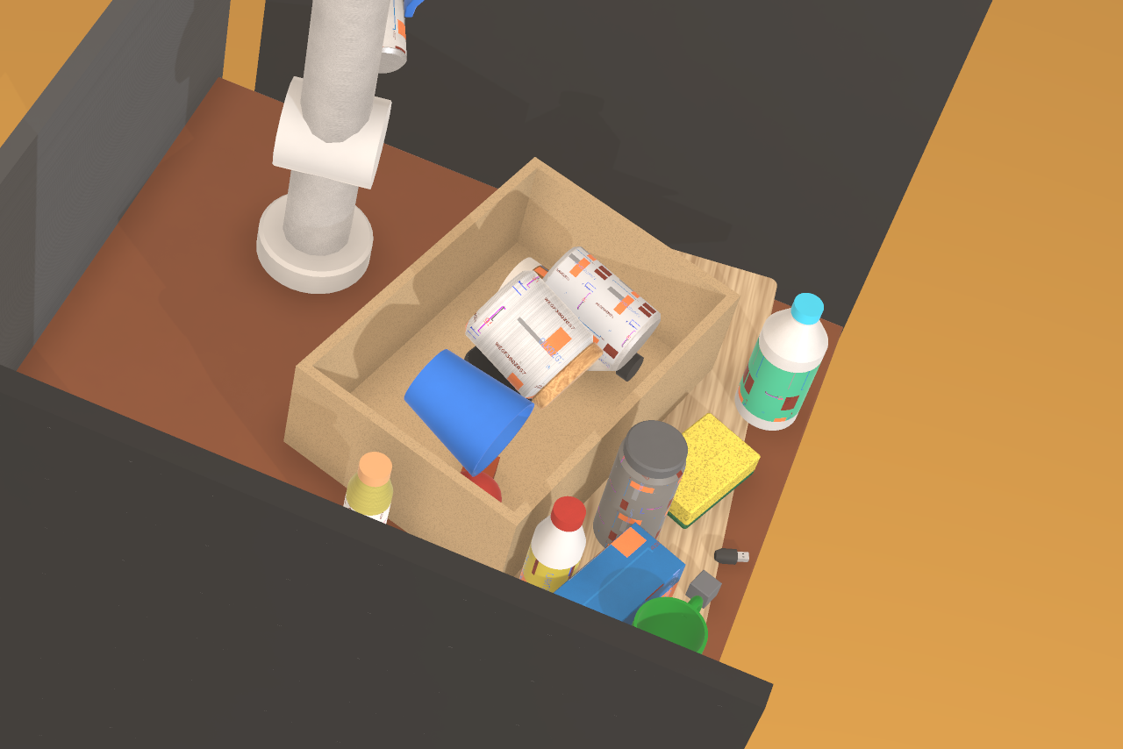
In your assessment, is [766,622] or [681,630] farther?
[766,622]

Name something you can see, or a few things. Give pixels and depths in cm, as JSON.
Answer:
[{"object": "bottle", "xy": [556, 545], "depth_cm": 208.5}]

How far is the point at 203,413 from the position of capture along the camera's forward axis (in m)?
2.25

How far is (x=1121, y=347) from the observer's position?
3.78m

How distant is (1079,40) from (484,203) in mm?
2212

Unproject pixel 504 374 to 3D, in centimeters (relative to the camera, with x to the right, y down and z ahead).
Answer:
(-5.4, 0.0, 219.6)

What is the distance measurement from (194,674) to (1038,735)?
1877mm

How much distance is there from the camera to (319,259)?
2349 millimetres

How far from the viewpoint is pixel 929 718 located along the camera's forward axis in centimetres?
326.7

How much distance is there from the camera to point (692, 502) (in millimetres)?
2255

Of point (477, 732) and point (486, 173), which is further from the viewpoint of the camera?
point (486, 173)

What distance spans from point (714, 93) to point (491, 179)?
1.116ft

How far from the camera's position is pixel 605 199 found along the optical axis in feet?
8.91

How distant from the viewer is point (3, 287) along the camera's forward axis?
209.9 cm

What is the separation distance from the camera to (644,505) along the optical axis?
7.096ft

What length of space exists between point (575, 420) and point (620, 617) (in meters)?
0.29

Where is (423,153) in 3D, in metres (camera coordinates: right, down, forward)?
(-0.165, -0.264, 2.765)

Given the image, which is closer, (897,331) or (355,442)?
(355,442)
